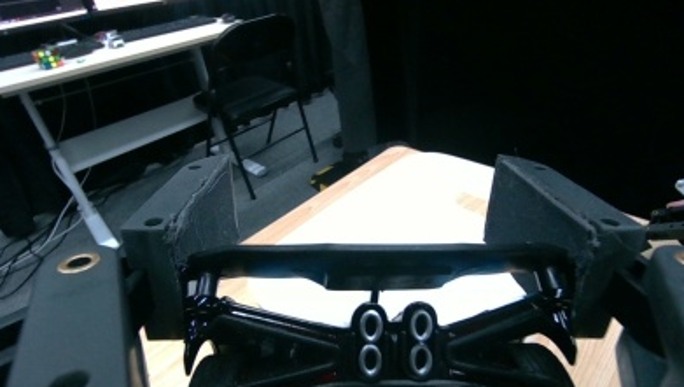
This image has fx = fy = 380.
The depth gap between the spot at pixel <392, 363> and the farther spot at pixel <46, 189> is 1.66 meters.
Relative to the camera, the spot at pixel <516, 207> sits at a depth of 0.10 meters.
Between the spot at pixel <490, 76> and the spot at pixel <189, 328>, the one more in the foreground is the spot at pixel <189, 328>.
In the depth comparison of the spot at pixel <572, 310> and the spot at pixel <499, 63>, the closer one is the spot at pixel <572, 310>.
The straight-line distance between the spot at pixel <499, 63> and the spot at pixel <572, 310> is 1.06 meters.
